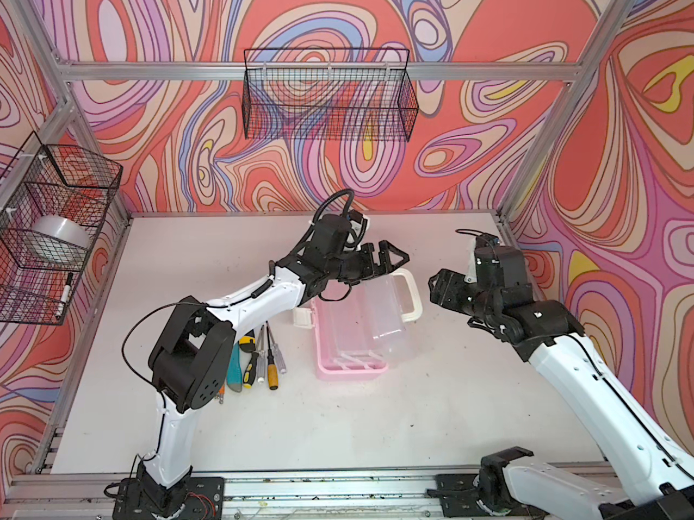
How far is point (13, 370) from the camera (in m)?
0.788
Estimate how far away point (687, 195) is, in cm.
68.3
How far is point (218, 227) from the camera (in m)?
1.238
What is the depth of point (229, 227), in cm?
126.5
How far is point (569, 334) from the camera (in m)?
0.510
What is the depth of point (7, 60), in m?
0.784
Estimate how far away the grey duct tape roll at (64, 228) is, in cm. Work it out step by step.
Real size ≈ 11.0 cm
Endpoints: (35, 220), (92, 237)
Size in pixels = √((92 − 35)² + (237 − 220)²) = 59 px
Focal length ≈ 400 px
Depth = focal length × real size ÷ size in pixels = 400 × 11.0 ÷ 59 = 74.6 cm
